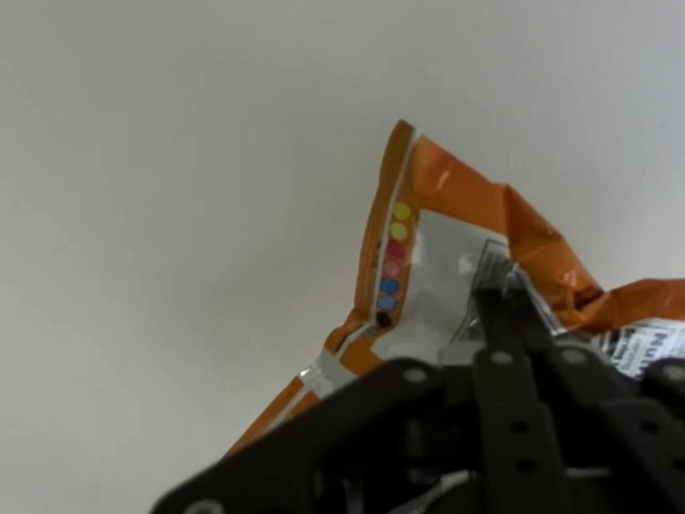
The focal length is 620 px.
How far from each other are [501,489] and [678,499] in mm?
22

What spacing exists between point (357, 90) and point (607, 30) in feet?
0.293

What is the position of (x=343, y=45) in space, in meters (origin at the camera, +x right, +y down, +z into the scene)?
(0.001, -0.076, 0.226)

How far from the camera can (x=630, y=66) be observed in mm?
210

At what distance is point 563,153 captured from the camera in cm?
22.1

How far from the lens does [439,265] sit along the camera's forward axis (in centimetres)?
16.6

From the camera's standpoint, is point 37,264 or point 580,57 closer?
point 580,57

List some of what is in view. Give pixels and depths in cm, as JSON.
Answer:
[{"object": "orange snack bag", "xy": [429, 284], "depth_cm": 16.8}]

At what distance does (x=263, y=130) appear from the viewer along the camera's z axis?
0.783ft

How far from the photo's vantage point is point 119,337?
27.3 cm

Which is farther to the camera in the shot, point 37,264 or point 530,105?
point 37,264

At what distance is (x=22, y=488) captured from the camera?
0.997 ft

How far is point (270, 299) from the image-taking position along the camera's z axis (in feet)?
0.841

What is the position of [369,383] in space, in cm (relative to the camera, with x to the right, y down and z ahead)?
(0.5, 2.4, 11.7)

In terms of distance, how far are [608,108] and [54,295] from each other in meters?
0.233

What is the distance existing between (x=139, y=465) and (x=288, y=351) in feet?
0.304

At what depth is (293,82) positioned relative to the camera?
0.762 feet
